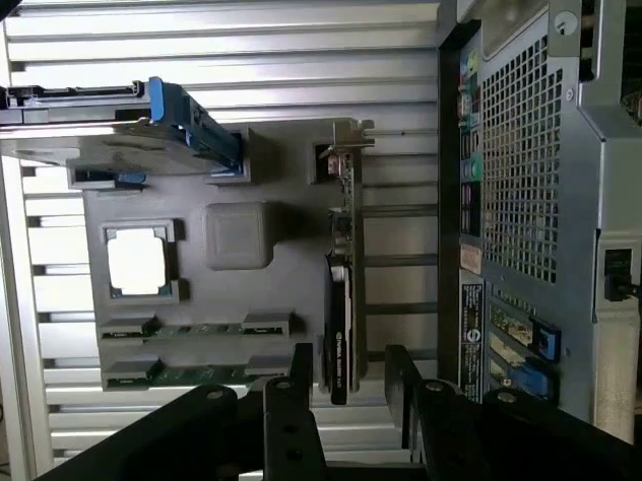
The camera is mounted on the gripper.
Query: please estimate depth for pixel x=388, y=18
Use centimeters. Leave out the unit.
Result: 30.4
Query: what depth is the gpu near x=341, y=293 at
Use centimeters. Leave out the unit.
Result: 23.9
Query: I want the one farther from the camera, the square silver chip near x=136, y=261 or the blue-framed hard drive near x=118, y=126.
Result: square silver chip
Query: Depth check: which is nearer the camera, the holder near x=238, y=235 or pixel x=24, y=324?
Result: holder near x=238, y=235
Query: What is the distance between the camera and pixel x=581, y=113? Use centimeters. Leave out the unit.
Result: 15.4
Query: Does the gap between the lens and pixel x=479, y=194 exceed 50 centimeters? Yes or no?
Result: no
